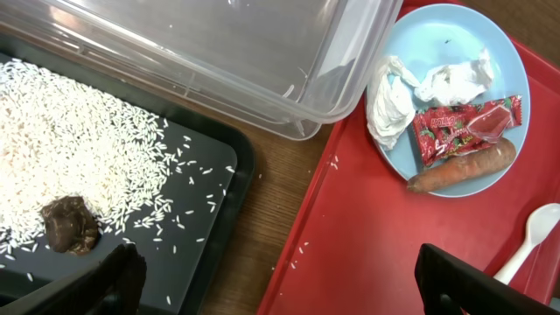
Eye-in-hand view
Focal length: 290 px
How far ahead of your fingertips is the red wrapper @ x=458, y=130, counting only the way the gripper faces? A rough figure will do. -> Roughly 7 inches.
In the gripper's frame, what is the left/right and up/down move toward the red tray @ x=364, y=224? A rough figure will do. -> The gripper should go 3 inches right and 4 inches down.
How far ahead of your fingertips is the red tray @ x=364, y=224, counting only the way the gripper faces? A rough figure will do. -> Roughly 6 inches.
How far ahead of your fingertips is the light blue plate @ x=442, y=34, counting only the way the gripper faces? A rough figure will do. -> Roughly 10 inches.
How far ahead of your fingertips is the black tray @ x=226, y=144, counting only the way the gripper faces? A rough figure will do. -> Roughly 6 inches.
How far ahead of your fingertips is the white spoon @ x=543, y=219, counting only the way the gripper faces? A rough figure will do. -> Roughly 7 inches.
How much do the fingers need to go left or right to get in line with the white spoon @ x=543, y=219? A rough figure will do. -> 11 inches right, approximately.
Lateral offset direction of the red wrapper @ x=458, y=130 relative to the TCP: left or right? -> For the red wrapper @ x=458, y=130, it's right.
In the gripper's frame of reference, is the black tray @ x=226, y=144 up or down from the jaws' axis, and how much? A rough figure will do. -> It's 1 inch down.
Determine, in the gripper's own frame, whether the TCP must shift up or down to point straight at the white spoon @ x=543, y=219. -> Go down.
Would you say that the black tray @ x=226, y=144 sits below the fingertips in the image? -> No.
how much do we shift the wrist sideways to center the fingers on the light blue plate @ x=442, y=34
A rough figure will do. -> Just about 6 inches right.
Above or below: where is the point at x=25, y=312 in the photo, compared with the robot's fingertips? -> The point at x=25, y=312 appears below the robot's fingertips in the photo.
